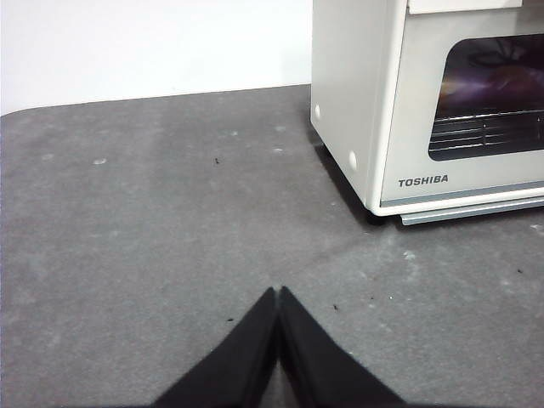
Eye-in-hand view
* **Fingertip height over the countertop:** 12 cm
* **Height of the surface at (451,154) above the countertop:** 7 cm
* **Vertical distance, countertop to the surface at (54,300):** 0 cm
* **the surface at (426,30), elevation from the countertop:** 17 cm
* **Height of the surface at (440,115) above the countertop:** 11 cm
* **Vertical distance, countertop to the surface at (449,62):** 14 cm
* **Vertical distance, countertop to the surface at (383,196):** 4 cm
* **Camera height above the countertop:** 21 cm
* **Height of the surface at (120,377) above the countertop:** 0 cm
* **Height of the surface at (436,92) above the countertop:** 12 cm
